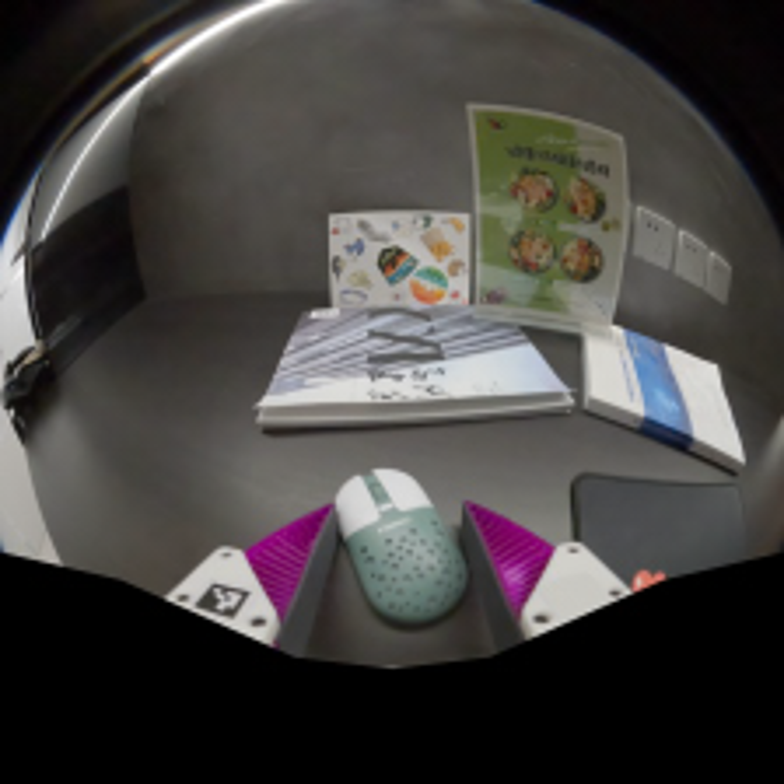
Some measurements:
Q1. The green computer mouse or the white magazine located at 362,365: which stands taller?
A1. green computer mouse

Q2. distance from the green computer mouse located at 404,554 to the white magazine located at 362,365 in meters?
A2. 0.219

